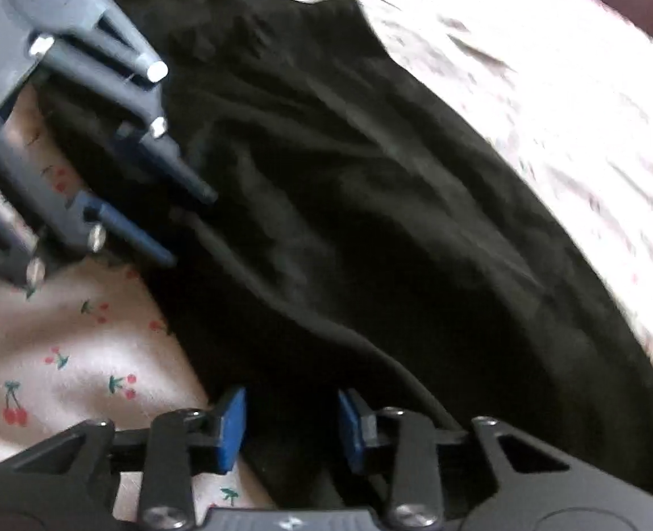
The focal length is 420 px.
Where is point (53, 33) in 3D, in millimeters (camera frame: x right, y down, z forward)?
(-102, -93, 121)

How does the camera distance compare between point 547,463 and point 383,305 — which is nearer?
point 547,463

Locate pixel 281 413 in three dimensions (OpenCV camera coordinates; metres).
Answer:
(-0.015, 0.051, 0.140)

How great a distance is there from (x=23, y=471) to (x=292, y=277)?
121 mm

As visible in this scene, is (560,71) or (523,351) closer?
(523,351)

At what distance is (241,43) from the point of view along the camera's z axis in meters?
0.241

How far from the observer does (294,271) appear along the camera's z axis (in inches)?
6.53

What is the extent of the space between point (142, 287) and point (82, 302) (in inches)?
1.15

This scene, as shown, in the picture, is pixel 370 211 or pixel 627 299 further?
pixel 627 299

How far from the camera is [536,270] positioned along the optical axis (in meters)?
0.170

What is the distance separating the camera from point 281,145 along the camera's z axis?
201mm

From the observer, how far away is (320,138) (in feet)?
0.659

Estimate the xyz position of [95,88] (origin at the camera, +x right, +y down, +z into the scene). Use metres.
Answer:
(-0.088, -0.071, 0.138)

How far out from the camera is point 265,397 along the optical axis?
0.142m

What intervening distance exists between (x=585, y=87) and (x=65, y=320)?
531mm

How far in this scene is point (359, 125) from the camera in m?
0.211

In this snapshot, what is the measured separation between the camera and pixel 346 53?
0.837ft

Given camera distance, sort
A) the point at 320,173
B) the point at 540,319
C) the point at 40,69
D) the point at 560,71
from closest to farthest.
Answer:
the point at 40,69, the point at 540,319, the point at 320,173, the point at 560,71

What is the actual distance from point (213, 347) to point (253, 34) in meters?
0.203

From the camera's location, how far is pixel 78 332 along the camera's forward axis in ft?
0.518

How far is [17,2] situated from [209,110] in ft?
0.412

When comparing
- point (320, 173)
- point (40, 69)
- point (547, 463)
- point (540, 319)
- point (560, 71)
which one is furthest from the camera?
point (560, 71)

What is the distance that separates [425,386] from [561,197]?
0.617 feet
